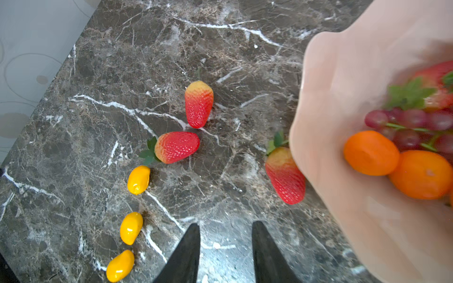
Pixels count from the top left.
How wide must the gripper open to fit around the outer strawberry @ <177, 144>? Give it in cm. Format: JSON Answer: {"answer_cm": 4}
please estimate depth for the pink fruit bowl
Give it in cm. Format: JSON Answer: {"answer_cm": 14}
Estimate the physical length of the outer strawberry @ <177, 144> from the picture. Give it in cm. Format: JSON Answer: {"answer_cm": 6}
